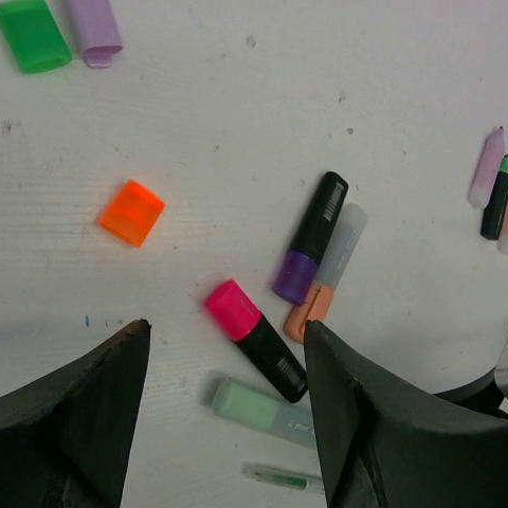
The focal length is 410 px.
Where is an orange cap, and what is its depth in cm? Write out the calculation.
Position in the image: (129, 217)
Edge pixels: (117, 236), (148, 189)
Apparent size = √((148 − 117)² + (236 − 189)²) = 56 px
Physical size ≈ 3.2 cm
Distance from the camera = focal length × physical size ÷ apparent size = 410 × 3.2 ÷ 56 = 23.4 cm
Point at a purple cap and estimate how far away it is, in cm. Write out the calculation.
Position in the image: (96, 36)
Edge pixels: (77, 36), (116, 25)
Apparent size = √((116 − 77)² + (36 − 25)²) = 41 px
Physical size ≈ 2.1 cm
Distance from the camera = focal length × physical size ÷ apparent size = 410 × 2.1 ÷ 41 = 21.0 cm
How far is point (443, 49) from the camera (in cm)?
41.1
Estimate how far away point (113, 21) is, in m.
0.221
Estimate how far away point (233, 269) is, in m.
0.281
